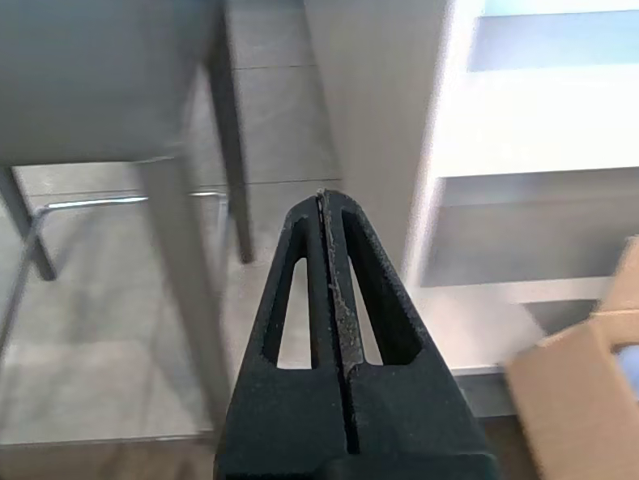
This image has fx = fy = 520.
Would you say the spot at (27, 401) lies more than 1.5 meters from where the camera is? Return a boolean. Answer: false
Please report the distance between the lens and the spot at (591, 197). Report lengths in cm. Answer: 95.3 centimeters
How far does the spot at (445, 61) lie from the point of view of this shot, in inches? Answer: 15.5 inches
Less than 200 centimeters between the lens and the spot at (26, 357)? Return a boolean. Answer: true
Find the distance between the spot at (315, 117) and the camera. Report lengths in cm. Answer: 137.4 centimeters
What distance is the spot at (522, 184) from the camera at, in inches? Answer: 36.9 inches
